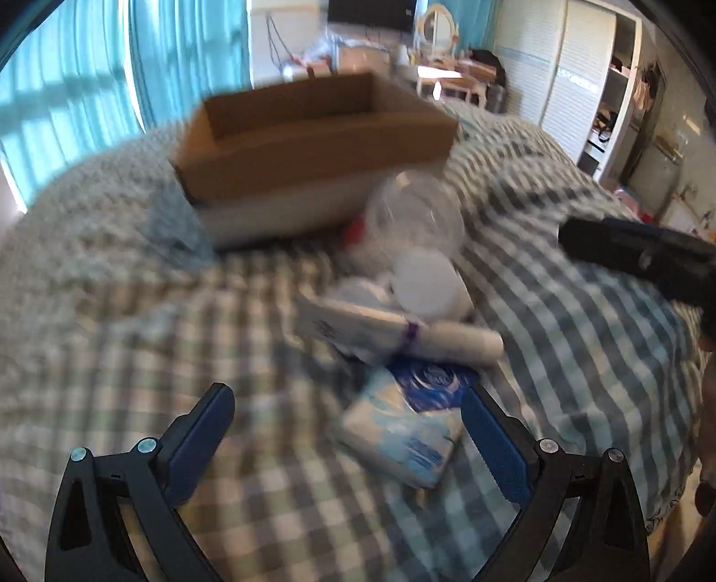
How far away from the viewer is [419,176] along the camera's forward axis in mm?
170

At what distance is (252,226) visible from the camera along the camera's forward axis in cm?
20.0

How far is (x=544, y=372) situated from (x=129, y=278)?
9.71 inches

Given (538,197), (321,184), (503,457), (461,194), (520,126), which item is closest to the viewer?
(503,457)

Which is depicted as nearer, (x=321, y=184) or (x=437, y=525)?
(x=437, y=525)

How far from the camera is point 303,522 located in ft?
0.241

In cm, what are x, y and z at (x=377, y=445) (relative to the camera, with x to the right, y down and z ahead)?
(0.9, 6.6, 10.7)

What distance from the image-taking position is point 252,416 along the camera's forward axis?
0.099 m

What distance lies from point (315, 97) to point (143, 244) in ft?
0.866

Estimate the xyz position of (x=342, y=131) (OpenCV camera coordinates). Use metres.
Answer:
(-0.009, -0.107, 0.166)

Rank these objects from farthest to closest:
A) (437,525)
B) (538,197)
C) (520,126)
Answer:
(520,126)
(538,197)
(437,525)

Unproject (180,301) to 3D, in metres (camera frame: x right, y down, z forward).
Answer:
(-0.104, 0.005, 0.141)

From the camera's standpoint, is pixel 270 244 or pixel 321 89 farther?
pixel 321 89

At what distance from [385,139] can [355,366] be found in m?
0.158

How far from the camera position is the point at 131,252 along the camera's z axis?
0.158 meters

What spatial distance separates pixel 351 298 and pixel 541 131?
0.599 metres

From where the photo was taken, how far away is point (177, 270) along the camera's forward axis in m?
0.179

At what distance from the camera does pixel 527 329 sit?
0.466 feet

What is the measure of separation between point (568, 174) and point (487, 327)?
245 mm

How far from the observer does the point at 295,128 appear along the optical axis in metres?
0.315

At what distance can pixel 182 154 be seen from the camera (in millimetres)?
156

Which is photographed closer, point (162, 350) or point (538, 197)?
point (162, 350)

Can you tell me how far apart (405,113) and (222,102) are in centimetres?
21.0
